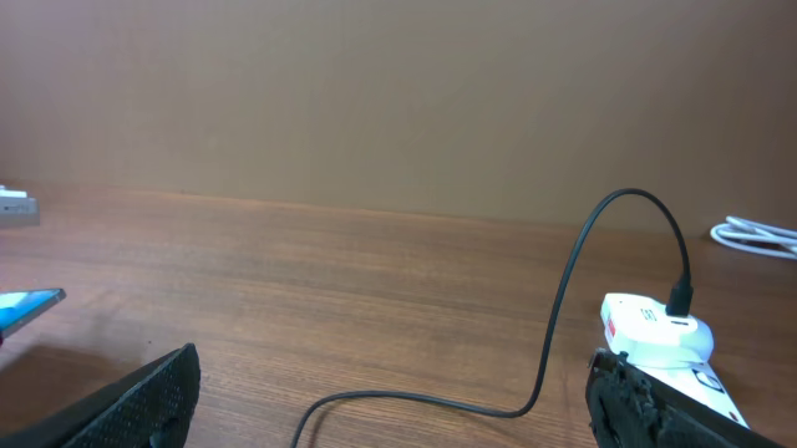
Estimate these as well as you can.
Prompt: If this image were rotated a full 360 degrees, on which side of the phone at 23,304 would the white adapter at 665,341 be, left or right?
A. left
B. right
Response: B

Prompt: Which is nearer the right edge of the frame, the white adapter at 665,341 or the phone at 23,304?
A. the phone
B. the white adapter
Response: B

